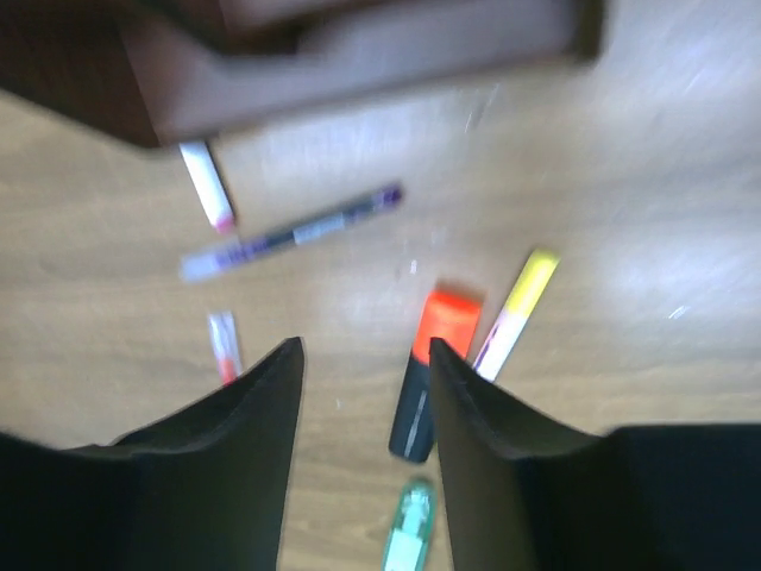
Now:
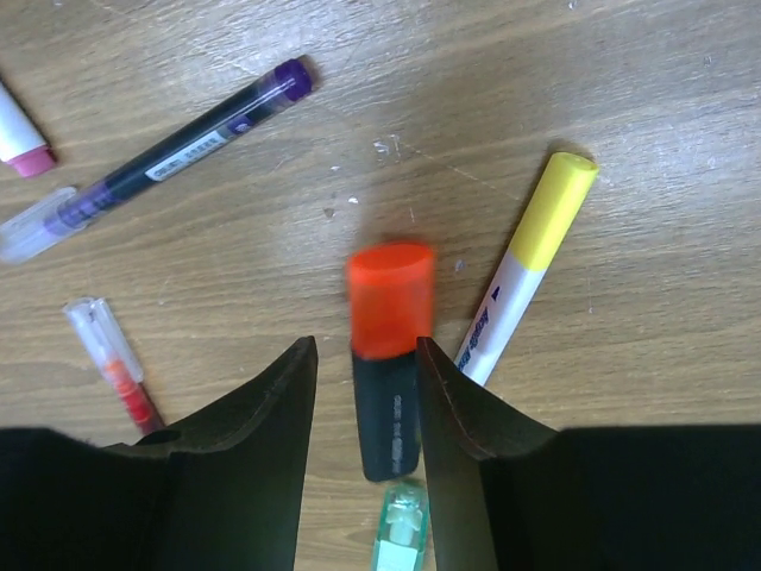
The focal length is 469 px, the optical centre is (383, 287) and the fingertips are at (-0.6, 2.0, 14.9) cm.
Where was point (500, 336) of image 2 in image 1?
[496, 362]
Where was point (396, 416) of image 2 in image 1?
[419, 410]
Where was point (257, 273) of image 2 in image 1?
[343, 308]
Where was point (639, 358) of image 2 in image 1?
[587, 389]
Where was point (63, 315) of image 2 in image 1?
[200, 324]
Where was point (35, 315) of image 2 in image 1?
[180, 322]
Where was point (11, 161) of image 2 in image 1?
[213, 221]
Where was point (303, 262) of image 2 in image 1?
[375, 304]
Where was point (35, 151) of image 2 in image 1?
[226, 217]
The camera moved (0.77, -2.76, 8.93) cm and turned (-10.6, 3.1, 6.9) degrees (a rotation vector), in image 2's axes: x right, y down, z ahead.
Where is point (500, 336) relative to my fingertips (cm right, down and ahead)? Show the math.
Match in image 1: (496, 362)
Lens distortion: small
With the camera's turn undone = (496, 362) rotated by (10.6, -3.1, -6.9) degrees = (471, 262)
Disparity in y = 262 − 336 = -74 px
Pixels from centre = 262 − 287 = -25 px
Depth = (focal length × move down − pixels from centre × move ahead) / disparity = (469 × (-2.76) − (-25) × 8.93) / (-74) = (-1294.44 − (-223.25)) / (-74) = -1071.19 / (-74) = 14.5 cm
Right of the camera = (x − centre x) × depth / focal length = (500 − 383) × 14.5 / 469 = 3.6 cm
Down from the camera = (y − centre y) × depth / focal length = (336 − 287) × 14.5 / 469 = 1.5 cm
Offset = (right, down, depth) − fingertips = (3.6, 1.5, 14.5) − (-0.6, 2.0, 14.9) = (4.2, -0.5, -0.4) cm
Between the fingers? maybe
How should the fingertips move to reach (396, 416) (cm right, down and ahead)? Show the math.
Match in image 1: (419, 410)
Lens distortion: small
With the camera's turn undone = (419, 410) rotated by (10.6, -3.1, -6.9) degrees = (402, 317)
Disparity in y = 317 − 416 = -99 px
Pixels from centre = 317 − 287 = 30 px
Depth = (focal length × move down − pixels from centre × move ahead) / disparity = (469 × (-2.76) − 30 × 8.93) / (-99) = (-1294.44 − 267.9) / (-99) = -1562.34 / (-99) = 15.8 cm
Right of the camera = (x − centre x) × depth / focal length = (396 − 383) × 15.8 / 469 = 0.4 cm
Down from the camera = (y − centre y) × depth / focal length = (416 − 287) × 15.8 / 469 = 4.3 cm
Offset = (right, down, depth) − fingertips = (0.4, 4.3, 15.8) − (-0.6, 2.0, 14.9) = (1.0, 2.3, 0.9) cm
Between the fingers? no
